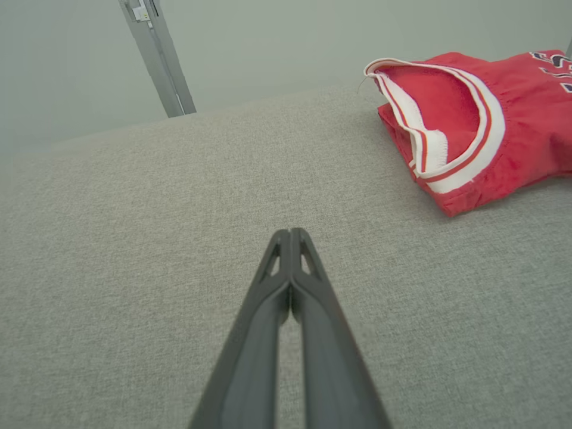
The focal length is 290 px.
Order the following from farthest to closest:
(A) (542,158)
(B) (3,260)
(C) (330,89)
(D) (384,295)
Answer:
1. (C) (330,89)
2. (B) (3,260)
3. (A) (542,158)
4. (D) (384,295)

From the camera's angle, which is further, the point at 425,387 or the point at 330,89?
the point at 330,89

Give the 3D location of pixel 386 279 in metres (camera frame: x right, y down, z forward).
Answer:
(0.061, 0.039, 0.179)

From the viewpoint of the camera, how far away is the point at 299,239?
0.10m

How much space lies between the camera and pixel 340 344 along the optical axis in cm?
6.3

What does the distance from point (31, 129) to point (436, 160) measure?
2.980 ft

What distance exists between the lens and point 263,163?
0.28 meters

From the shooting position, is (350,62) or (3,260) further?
(350,62)

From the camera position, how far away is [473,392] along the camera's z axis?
13.5cm

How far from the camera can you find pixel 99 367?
164mm

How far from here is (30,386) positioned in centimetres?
16.0

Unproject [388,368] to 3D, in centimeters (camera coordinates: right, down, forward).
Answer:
(5.1, 7.7, 14.7)

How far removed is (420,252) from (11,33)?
861mm

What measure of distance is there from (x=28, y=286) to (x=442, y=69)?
1.210ft

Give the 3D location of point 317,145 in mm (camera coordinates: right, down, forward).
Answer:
(31, -68, 293)

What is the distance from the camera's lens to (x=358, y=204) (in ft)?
0.74

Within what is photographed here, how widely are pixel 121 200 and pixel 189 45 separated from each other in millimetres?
524

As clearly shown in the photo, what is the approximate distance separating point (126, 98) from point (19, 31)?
232 millimetres

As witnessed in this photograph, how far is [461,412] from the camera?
13.1 cm

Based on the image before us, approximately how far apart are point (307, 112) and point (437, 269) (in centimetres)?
24.8

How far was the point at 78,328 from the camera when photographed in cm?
18.1

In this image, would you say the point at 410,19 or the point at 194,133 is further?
the point at 410,19

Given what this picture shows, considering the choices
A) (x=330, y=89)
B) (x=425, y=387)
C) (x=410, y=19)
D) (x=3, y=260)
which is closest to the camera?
(x=425, y=387)
